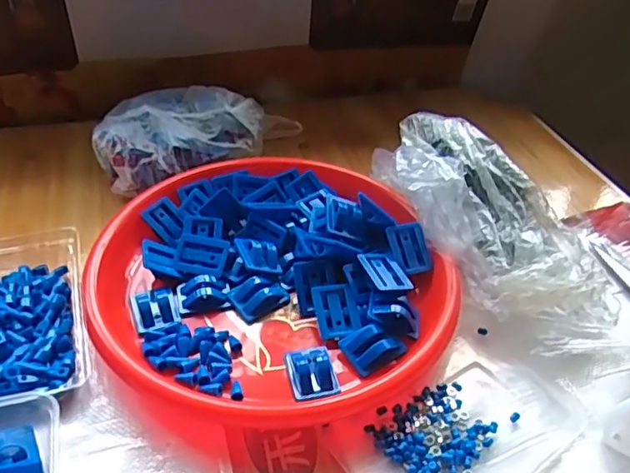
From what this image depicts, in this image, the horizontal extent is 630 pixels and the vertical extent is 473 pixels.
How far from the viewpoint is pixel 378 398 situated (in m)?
0.417

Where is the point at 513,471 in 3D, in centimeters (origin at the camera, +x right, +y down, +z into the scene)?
(13.2, 15.6, 38.4)

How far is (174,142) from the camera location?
594mm

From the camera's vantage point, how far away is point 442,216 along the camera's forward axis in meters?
0.467

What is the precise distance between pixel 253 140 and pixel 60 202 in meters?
0.211

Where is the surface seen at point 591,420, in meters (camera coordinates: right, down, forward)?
(0.198, 0.132, 0.416)

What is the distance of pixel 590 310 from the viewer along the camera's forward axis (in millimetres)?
468

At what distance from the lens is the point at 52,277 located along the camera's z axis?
0.486 metres

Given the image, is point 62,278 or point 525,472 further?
point 62,278

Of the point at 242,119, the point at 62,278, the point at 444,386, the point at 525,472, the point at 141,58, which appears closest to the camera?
the point at 525,472

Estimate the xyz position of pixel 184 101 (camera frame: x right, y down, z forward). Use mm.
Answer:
(-144, -149, 640)

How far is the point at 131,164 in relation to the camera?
1.875 feet

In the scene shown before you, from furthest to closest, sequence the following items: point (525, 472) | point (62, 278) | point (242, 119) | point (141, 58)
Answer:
point (141, 58)
point (242, 119)
point (62, 278)
point (525, 472)

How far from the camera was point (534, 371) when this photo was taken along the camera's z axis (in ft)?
1.460

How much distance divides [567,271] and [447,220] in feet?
0.332

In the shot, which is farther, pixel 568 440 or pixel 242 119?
pixel 242 119

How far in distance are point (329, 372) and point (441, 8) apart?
0.554 meters

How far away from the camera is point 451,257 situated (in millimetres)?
490

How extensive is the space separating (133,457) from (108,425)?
0.033 meters

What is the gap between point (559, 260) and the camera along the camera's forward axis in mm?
463

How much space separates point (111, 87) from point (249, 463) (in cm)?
52.5

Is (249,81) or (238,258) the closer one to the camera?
(238,258)

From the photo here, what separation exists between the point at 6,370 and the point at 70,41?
428mm
